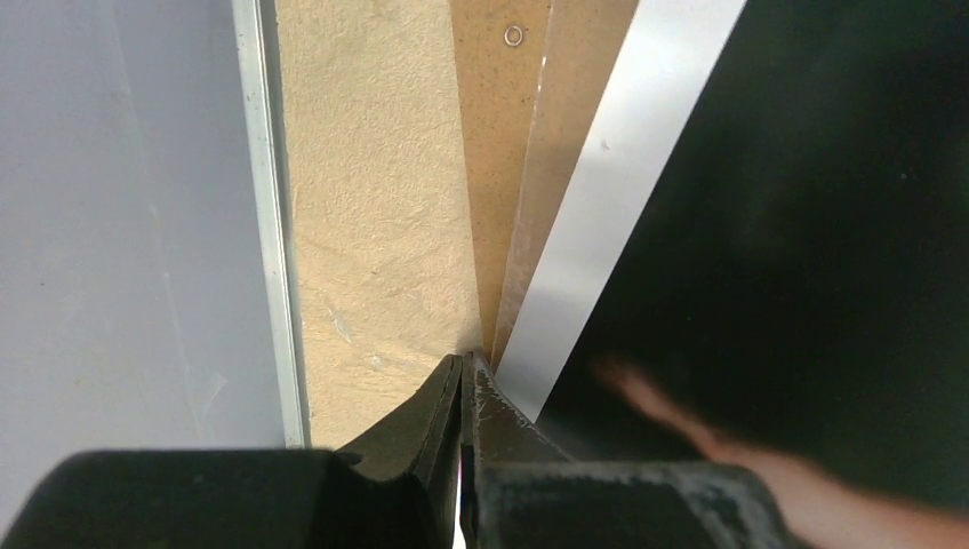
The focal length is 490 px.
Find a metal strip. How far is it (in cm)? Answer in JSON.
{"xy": [681, 29], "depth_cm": 9.3}
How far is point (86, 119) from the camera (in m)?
0.140
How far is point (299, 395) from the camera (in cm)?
19.6
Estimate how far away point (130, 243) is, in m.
0.163
